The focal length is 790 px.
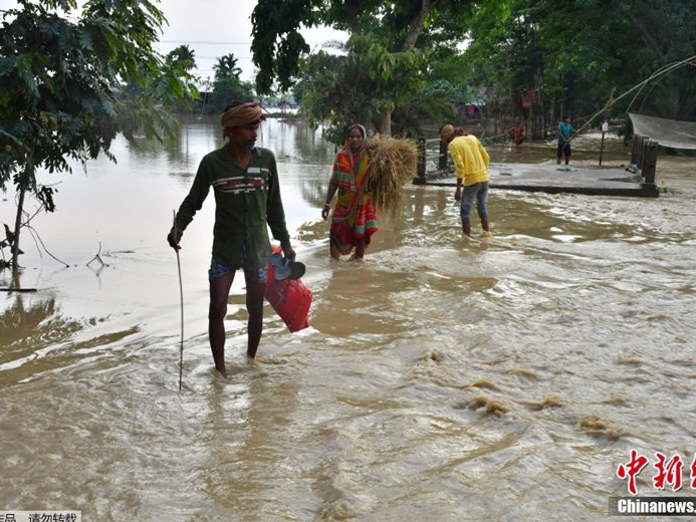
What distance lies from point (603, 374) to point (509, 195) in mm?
10077

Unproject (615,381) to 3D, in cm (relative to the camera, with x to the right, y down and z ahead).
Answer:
(158, 72, 463)

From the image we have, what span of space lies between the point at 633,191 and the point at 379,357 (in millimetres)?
10872

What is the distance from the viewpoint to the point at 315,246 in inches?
373

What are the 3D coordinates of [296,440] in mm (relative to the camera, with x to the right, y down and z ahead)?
(-251, 880, 3879)

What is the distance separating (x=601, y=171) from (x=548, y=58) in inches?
632

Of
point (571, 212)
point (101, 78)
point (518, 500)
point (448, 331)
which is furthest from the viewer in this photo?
point (571, 212)

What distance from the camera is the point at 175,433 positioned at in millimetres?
3942

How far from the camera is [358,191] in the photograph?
7850 millimetres

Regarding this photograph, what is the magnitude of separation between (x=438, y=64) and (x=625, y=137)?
10192 millimetres

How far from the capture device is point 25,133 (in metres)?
6.97

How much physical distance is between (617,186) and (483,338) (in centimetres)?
1068

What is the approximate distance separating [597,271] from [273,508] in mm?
5521

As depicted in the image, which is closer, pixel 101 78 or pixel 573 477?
pixel 573 477

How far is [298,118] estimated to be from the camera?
239 feet

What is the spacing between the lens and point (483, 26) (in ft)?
113

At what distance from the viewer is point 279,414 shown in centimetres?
421

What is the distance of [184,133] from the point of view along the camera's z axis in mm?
38131

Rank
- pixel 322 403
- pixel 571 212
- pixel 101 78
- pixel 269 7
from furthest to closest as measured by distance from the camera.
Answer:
pixel 269 7, pixel 571 212, pixel 101 78, pixel 322 403

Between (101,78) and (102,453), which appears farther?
(101,78)

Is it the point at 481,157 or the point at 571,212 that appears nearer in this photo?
the point at 481,157

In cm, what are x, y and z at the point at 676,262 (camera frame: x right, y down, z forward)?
(349, 2, 832)

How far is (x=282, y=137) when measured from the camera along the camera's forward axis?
40.8 m
